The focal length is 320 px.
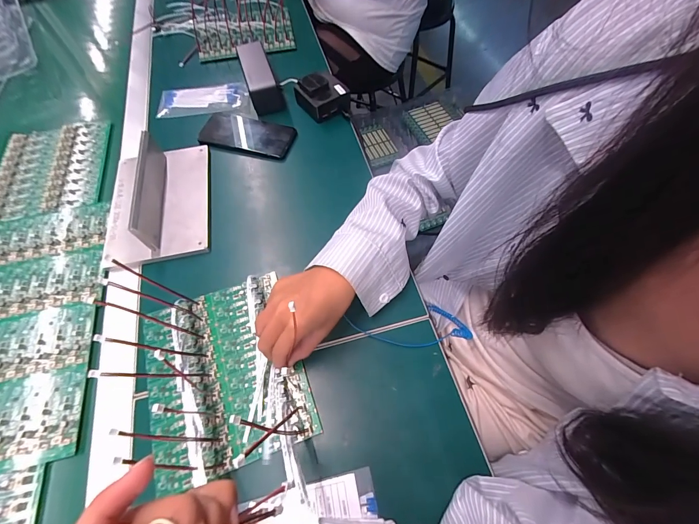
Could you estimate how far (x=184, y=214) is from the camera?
0.461 meters

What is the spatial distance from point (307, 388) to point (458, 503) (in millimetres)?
174

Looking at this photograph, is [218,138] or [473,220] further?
[218,138]

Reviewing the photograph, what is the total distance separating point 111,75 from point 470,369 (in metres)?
1.830

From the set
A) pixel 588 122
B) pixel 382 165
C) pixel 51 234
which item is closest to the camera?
pixel 588 122

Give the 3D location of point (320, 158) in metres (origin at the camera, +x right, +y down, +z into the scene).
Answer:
(-0.046, -0.166, 0.516)

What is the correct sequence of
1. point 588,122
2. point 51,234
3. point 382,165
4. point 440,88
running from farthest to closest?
point 440,88
point 382,165
point 51,234
point 588,122

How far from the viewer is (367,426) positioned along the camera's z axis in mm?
338

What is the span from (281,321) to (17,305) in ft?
1.202

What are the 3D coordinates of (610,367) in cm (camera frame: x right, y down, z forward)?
(19.8, 8.0, 24.5)

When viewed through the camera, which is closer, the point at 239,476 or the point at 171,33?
the point at 239,476

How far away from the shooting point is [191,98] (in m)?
0.576

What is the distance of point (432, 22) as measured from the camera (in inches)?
45.88

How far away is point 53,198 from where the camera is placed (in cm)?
48.4

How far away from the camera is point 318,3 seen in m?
0.855

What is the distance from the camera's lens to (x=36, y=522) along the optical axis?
30.8 centimetres

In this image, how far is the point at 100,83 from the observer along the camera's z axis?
134.0 centimetres

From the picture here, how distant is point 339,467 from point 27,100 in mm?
870

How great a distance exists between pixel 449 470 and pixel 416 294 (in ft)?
0.613

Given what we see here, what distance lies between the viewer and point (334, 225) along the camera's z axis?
453mm

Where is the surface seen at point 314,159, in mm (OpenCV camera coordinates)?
(-56, -164, 516)

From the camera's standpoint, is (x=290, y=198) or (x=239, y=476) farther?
(x=290, y=198)

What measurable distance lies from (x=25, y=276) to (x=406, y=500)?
539 millimetres
